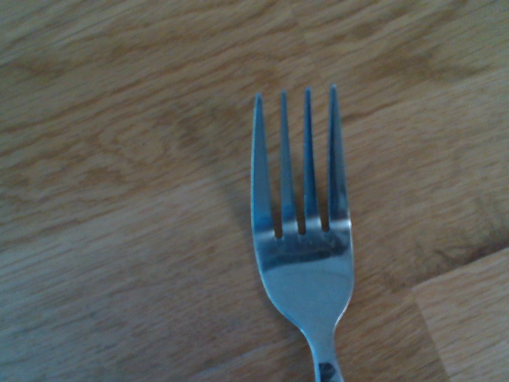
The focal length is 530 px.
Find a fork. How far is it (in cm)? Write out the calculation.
Position in the image: (306, 269)
Endpoints: (257, 261), (351, 253)
Size in pixels = sqrt((351 - 257)^2 + (261 - 253)^2) = 94 px
Actual size ≈ 2.6 cm
Depth = focal length * actual size / size in pixels = 530 * 2.6 / 94 = 14.7 cm
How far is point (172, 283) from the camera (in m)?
0.147
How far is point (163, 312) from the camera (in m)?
0.146
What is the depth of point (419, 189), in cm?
15.4
